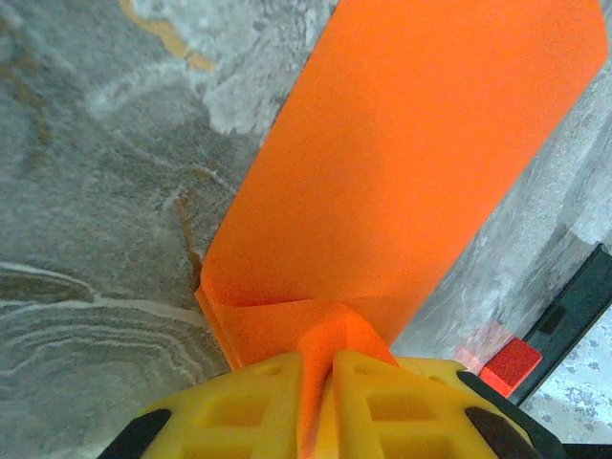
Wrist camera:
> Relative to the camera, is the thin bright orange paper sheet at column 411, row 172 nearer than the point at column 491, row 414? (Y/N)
N.
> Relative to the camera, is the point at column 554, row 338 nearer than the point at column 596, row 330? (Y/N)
Y.
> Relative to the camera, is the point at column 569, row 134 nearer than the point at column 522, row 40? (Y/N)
N.
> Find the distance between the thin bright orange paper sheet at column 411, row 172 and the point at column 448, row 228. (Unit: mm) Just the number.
40
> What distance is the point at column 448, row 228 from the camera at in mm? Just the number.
121
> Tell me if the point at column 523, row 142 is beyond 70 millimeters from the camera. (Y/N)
Y.
